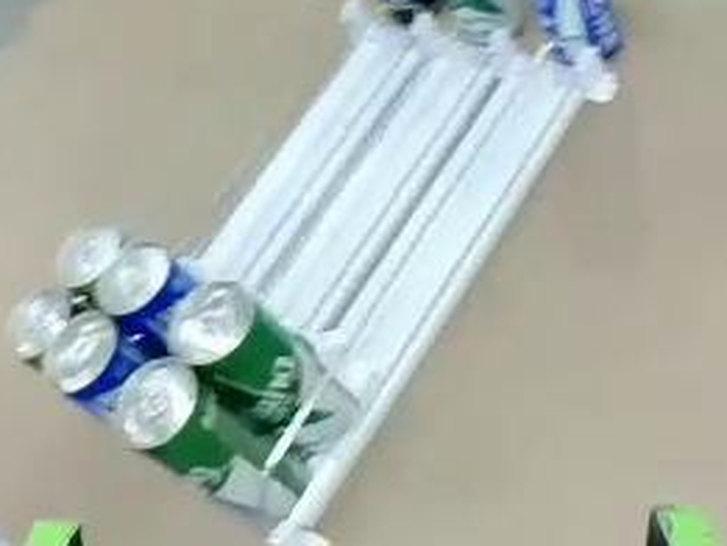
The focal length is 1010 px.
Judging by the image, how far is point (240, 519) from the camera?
2.097 ft

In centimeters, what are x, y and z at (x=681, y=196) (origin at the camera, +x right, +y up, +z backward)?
(19.9, 4.7, -61.5)

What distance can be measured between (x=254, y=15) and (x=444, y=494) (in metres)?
0.513

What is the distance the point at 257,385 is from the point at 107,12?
630 millimetres

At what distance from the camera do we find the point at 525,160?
674 mm

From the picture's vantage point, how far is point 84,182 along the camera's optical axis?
897 millimetres

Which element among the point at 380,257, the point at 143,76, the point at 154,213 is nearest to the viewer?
the point at 380,257

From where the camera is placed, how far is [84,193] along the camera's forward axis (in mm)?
891

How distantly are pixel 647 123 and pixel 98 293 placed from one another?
14.55 inches

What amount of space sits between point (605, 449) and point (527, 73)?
290 mm

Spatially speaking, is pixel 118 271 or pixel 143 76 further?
pixel 143 76

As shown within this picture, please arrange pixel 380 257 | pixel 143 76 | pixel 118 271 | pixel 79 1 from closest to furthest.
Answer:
pixel 118 271, pixel 380 257, pixel 143 76, pixel 79 1

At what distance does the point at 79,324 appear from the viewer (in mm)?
588

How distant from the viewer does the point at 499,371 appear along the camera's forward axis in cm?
61.3

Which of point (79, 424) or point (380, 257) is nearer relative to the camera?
point (380, 257)

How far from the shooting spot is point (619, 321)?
0.591 meters

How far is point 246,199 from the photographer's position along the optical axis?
30.57 inches

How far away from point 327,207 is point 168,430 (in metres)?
0.267

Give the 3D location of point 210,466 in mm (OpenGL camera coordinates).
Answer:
(-84, -106, -545)

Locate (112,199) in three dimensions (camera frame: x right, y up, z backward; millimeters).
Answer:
(-219, 63, -865)

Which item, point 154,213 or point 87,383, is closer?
point 87,383

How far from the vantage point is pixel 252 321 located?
0.533 m

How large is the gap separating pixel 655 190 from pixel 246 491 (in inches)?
12.32
